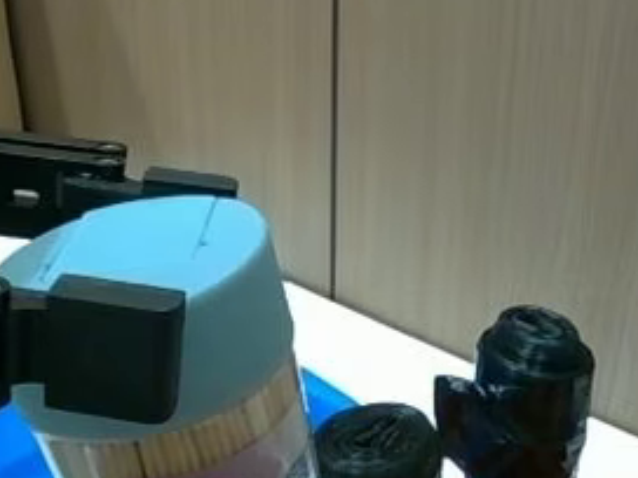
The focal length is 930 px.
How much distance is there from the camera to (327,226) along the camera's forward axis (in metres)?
0.664

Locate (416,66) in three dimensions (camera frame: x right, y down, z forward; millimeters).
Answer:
(58, -103, 569)

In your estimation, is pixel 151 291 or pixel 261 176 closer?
pixel 151 291

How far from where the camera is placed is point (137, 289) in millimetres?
126

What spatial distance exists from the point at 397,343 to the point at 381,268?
53 millimetres

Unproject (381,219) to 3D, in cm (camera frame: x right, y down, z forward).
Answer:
(4.1, -1.3, 62.6)

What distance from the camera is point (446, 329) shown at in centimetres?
61.5

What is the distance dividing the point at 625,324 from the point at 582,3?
0.576ft

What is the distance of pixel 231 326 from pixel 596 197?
1.339 feet

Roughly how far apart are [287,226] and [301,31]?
146 mm

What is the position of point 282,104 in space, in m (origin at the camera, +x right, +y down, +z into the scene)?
(-0.027, -0.094, 0.657)

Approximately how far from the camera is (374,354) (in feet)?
2.024

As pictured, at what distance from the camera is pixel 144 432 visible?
0.138 metres

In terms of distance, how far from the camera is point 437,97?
1.851 ft

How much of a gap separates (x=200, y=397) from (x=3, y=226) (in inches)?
2.77

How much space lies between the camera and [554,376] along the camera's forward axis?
31.0 centimetres

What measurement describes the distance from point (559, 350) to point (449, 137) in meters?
0.273

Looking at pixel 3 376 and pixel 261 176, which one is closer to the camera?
pixel 3 376

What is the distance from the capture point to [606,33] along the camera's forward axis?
48.1cm

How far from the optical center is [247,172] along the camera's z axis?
2.312 ft

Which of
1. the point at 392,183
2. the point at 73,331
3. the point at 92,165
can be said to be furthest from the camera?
the point at 392,183

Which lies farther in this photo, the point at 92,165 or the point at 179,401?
the point at 92,165

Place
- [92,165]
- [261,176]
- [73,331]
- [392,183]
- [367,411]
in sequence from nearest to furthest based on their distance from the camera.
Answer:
1. [73,331]
2. [92,165]
3. [367,411]
4. [392,183]
5. [261,176]
